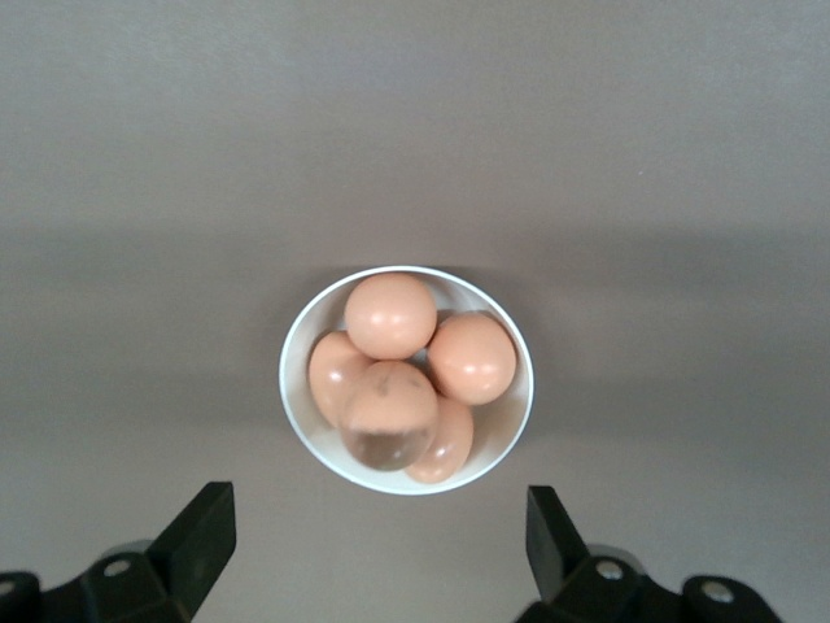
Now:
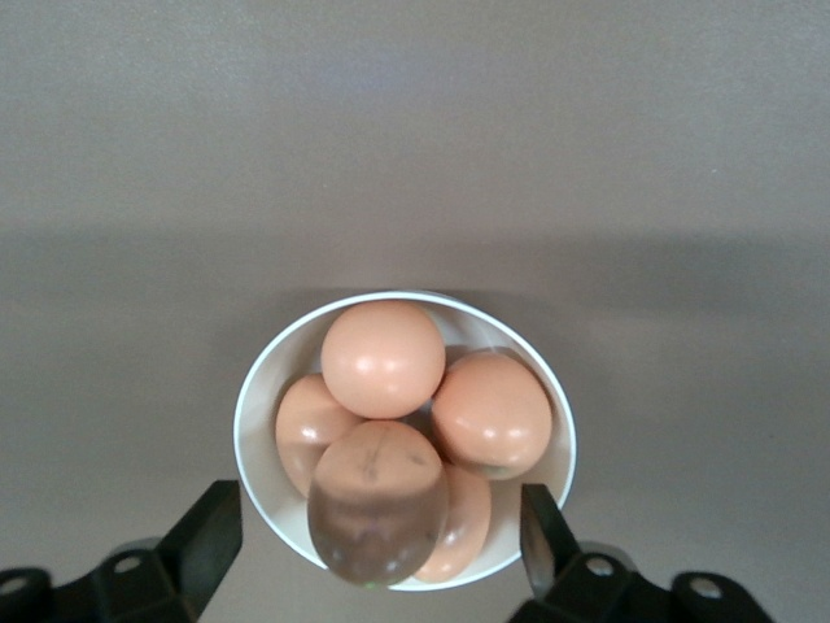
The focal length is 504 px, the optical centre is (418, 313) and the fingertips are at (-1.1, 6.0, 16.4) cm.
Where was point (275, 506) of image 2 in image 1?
[310, 432]
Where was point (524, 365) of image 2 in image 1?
[497, 322]
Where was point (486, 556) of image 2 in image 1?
[470, 467]
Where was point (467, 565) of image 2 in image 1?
[454, 471]
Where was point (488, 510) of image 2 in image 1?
[470, 431]
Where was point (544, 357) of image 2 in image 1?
[512, 317]
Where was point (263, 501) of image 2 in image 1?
[302, 428]
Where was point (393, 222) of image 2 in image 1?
[397, 214]
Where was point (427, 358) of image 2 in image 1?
[423, 315]
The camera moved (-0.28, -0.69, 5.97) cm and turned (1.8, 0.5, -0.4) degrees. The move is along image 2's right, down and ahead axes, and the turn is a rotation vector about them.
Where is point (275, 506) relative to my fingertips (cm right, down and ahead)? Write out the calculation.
In image 1: (310, 432)
Lens distortion: small
With the camera's turn undone = (310, 432) rotated by (-1.8, -0.5, 0.4) degrees = (304, 448)
Shift in y = 448 - 506 = -58 px
Pixels from centre = 448 - 313 = 135 px
Depth = (focal length · move down - pixels from centre · move ahead) / shift = (504 · (-0.69) - 135 · 5.97) / (-58) = (-347.76 - 805.95) / (-58) = -1153.71 / (-58) = 19.9 cm
Right of the camera = (x - centre x) · depth / focal length = (275 - 418) · 19.9 / 504 = -5.6 cm
Down from the camera = (y - centre y) · depth / focal length = (506 - 313) · 19.9 / 504 = 7.6 cm
From the fingertips = (right, down, depth) - fingertips = (-5.6, 7.6, 19.9) - (-1.1, 6.0, 16.4) = (-4.5, 1.6, 3.5) cm
Between the fingers? no
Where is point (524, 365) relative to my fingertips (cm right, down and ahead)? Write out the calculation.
In image 1: (497, 322)
Lens distortion: small
With the camera's turn undone = (497, 322) rotated by (-1.8, -0.5, 0.4) degrees = (492, 338)
Shift in x = 492 - 524 = -32 px
Pixels from centre = 492 - 418 = 74 px
Depth = (focal length · move right - pixels from centre · move ahead) / shift = (504 · (-0.28) - 74 · 5.97) / (-32) = (-141.12 - 441.78) / (-32) = -582.9 / (-32) = 18.2 cm
Right of the camera = (x - centre x) · depth / focal length = (524 - 418) · 18.2 / 504 = 3.8 cm
Down from the camera = (y - centre y) · depth / focal length = (365 - 313) · 18.2 / 504 = 1.9 cm
From the fingertips = (right, down, depth) - fingertips = (3.8, 1.9, 18.2) - (-1.1, 6.0, 16.4) = (4.9, -4.1, 1.8) cm
Between the fingers? no
